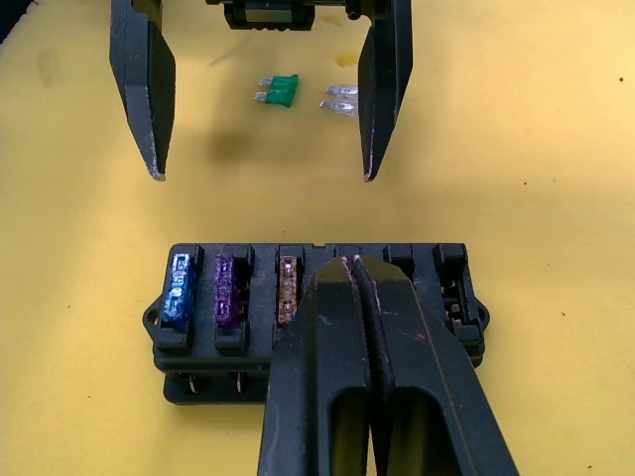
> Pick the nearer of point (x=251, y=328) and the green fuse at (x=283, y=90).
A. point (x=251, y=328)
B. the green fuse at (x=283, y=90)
A
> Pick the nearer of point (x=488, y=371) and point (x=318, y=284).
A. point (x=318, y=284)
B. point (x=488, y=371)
A
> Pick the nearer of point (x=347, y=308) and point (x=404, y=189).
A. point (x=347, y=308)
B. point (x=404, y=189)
A
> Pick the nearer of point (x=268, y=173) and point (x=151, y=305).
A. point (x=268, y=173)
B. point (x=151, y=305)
B
